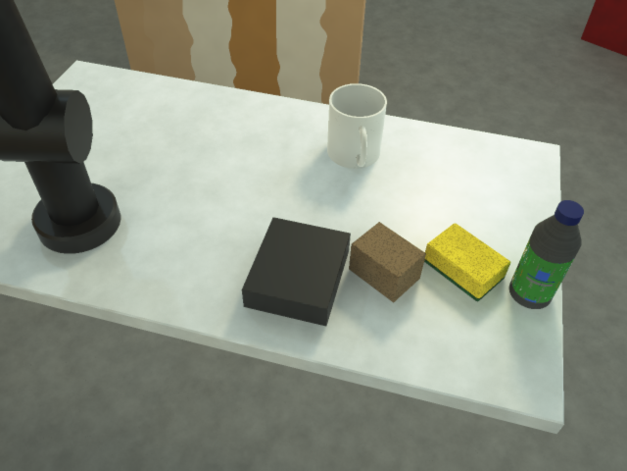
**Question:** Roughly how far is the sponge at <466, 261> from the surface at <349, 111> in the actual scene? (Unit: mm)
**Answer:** 348

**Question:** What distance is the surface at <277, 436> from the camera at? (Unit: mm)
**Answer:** 1378

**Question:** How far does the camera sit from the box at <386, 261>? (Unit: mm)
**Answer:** 779

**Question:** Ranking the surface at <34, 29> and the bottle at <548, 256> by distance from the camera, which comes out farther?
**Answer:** surface at <34, 29>

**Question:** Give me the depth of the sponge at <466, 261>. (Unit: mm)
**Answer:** 806

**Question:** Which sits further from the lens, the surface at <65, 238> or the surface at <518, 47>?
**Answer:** surface at <518, 47>

